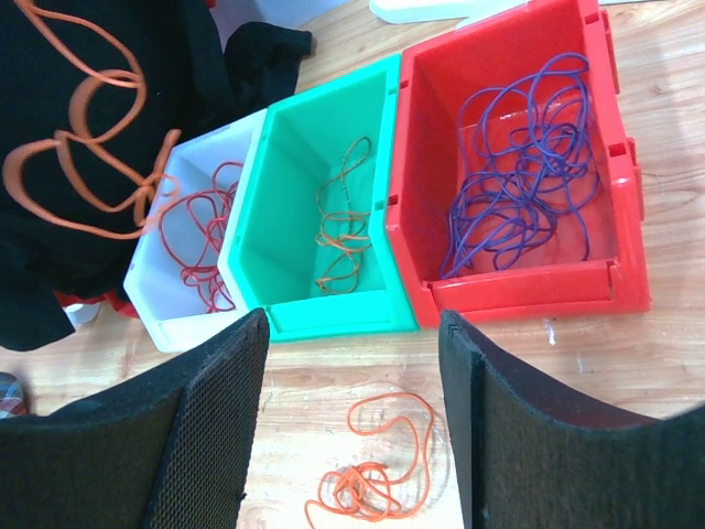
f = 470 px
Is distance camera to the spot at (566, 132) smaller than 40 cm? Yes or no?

yes

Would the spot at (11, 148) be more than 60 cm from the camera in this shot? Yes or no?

no

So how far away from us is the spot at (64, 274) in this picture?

39.7 cm.

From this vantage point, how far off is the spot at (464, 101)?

It's roughly 33.3 cm from the lens.

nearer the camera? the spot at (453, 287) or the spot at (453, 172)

The spot at (453, 287), it seems.

